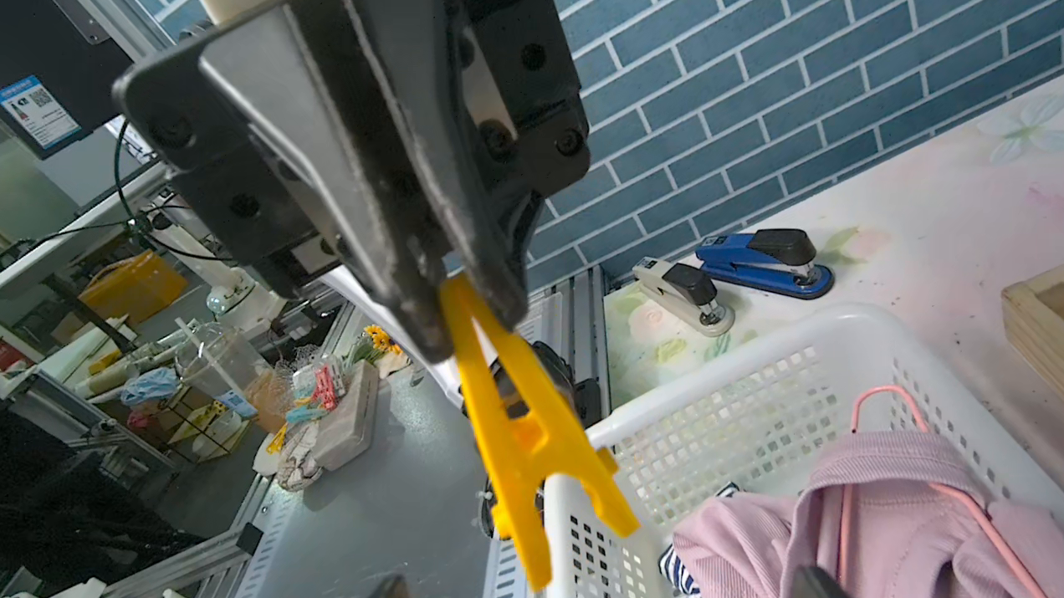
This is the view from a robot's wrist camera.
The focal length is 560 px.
Would a ruler show the blue stapler as wider than 10 centimeters? Write 1 for yes and 0 for no.

0

Which one is less deep in the scene, the basket seen at (739, 425) or the blue stapler?

basket

Along its longest axis, how long is the blue stapler? Use centimeters. Number only.

13.7

